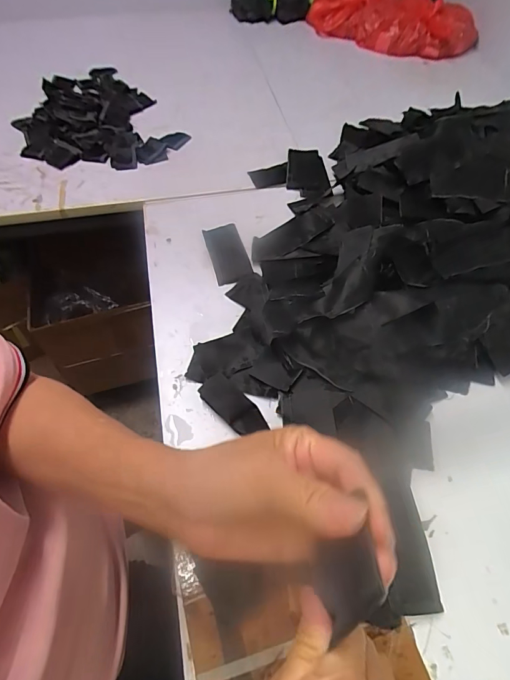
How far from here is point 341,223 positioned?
585mm

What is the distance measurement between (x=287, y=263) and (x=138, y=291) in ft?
2.24

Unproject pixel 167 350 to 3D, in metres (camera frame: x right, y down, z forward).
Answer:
(-0.112, 0.013, 0.488)

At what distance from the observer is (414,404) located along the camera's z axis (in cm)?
43.5

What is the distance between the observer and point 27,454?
0.855 feet

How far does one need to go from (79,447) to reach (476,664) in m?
0.37

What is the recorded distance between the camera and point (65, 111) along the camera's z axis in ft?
2.49

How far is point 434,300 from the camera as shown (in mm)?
461

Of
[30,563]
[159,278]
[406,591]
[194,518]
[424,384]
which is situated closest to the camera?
[194,518]

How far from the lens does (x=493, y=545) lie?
0.38 metres

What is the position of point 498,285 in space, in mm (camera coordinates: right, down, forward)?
(299, -68, 483)

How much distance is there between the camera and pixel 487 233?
0.53 metres

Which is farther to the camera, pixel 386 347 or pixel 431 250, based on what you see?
pixel 431 250

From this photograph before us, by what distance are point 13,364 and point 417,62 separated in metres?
1.21

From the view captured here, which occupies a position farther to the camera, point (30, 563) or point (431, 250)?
point (431, 250)

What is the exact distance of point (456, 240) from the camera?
0.51 meters

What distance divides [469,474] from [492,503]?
0.106 ft

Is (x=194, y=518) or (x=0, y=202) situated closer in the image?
(x=194, y=518)

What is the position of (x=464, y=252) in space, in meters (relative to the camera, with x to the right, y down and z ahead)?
(0.265, -0.110, 0.497)

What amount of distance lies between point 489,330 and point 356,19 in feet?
3.50

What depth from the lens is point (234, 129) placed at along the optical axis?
1.02 meters

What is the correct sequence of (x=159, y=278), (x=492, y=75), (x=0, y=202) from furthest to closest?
(x=492, y=75)
(x=0, y=202)
(x=159, y=278)

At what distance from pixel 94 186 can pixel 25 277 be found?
1.760 feet
